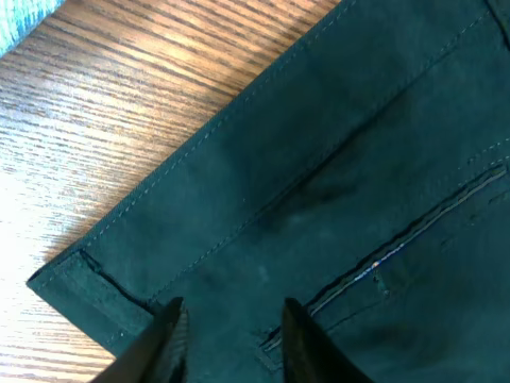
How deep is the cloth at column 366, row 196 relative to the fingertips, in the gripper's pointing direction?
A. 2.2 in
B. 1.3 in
A. 2.2 in
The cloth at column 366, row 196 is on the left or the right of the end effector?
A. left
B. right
B. right
